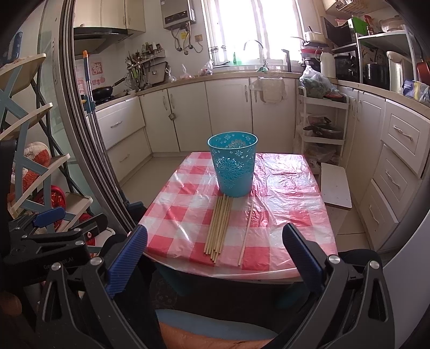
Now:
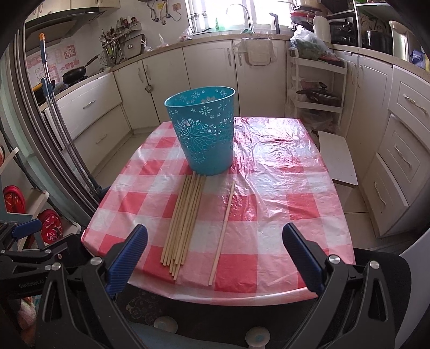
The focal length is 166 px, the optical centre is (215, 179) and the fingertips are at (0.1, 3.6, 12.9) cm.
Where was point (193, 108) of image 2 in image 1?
[231, 150]
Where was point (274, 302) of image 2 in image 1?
[281, 276]
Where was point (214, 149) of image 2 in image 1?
[240, 179]
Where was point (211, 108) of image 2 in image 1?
[242, 151]
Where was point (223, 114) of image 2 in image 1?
[249, 155]
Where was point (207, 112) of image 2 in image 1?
[240, 154]
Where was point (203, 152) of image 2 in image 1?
[233, 180]
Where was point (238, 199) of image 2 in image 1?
[256, 213]
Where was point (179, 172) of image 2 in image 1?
[212, 194]
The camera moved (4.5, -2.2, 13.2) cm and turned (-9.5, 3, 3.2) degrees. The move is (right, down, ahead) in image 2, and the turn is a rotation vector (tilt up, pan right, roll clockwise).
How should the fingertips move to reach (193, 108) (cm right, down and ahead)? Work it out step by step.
In image 1: (231, 150)
Lens distortion: too large to triangulate
Depth ~ 23.3 cm
Right of the camera ~ -3.2 cm
Down from the camera ~ -10.8 cm
From the fingertips = (right, down, depth) - fingertips = (-3.2, -10.8, 23.3) - (0.1, 3.6, 12.9) = (-3.3, -14.4, 10.4) cm
Is that point where the fingertips would close? no
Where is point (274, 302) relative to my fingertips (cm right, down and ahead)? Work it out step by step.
In image 1: (281, 276)
Lens distortion: too large to triangulate
Depth ~ 15.3 cm
Right of the camera ~ 7.4 cm
Down from the camera ~ 15.2 cm
From the fingertips = (right, down, depth) - fingertips = (7.4, 15.2, 15.3) - (0.1, 3.6, 12.9) = (7.3, 11.6, 2.4) cm
Is that point where the fingertips would close? no
